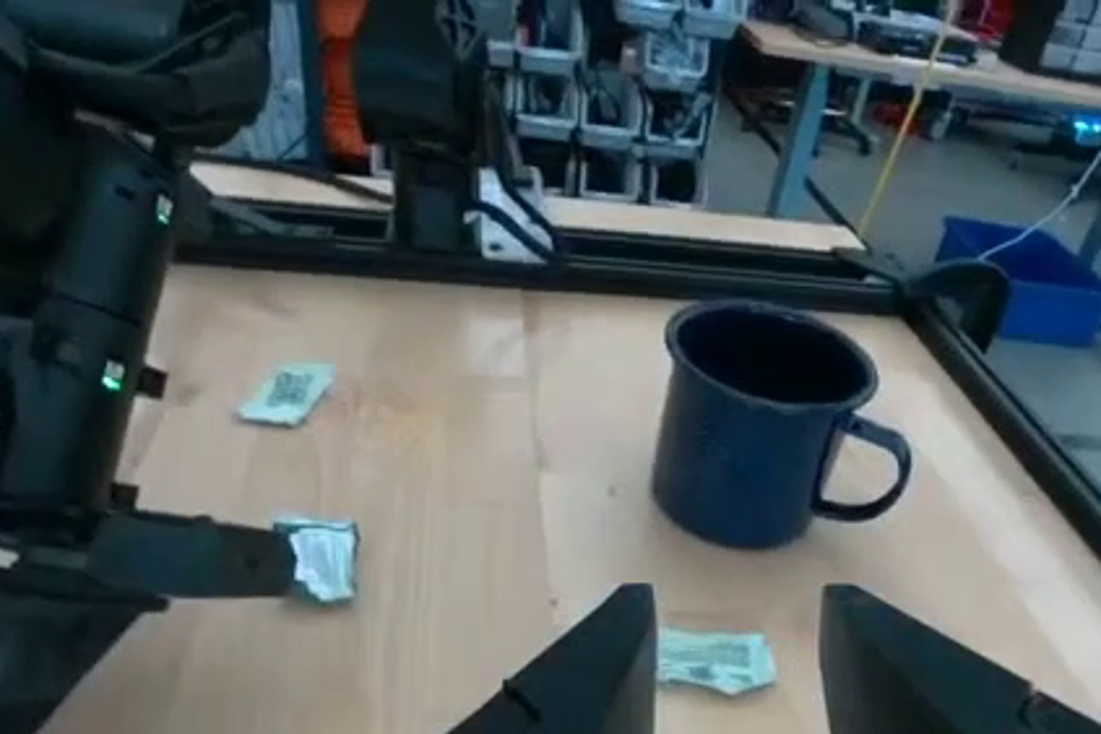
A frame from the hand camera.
the black mug width estimate (cm) = 10
estimated depth of the black mug (cm) = 45
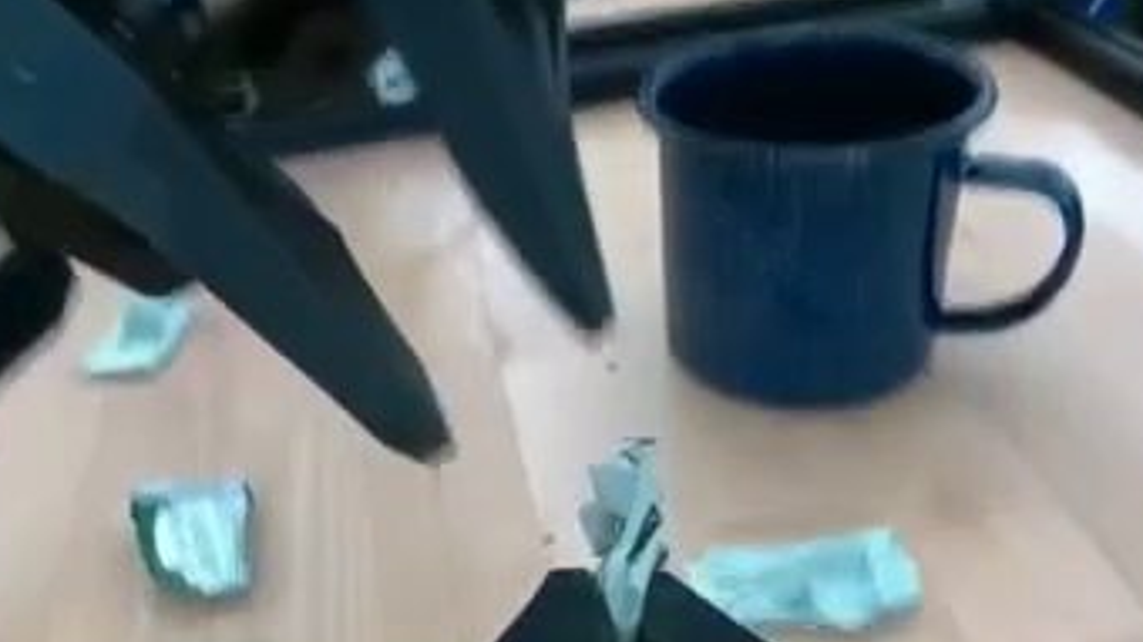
estimated depth of the black mug (cm) = 37
